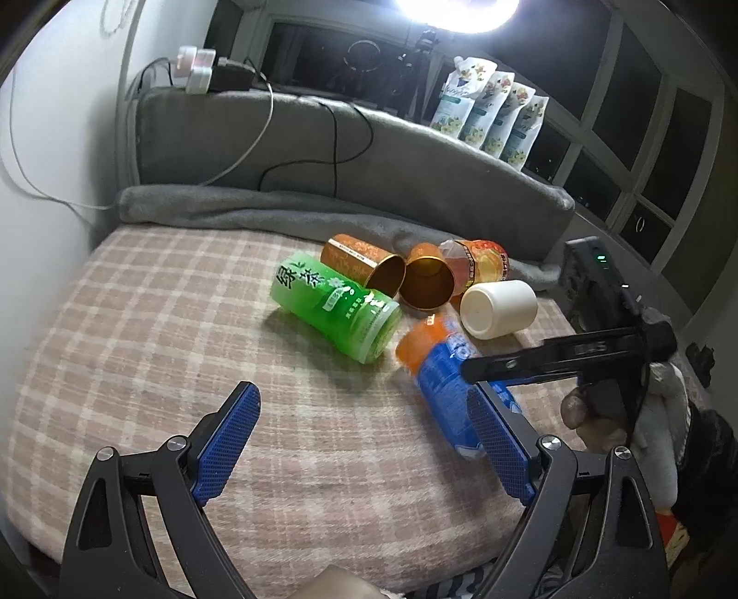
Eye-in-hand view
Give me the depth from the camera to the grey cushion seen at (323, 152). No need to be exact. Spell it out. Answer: thirty-five centimetres
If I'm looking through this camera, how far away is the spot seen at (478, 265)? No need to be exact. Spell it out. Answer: thirty-four centimetres
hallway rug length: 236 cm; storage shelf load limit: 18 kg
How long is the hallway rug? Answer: The hallway rug is 236 cm long.
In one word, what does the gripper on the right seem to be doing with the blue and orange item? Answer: Grasping
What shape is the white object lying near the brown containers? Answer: The white object is roughly cylindrical.
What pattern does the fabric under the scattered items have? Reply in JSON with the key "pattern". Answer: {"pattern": "plaid"}
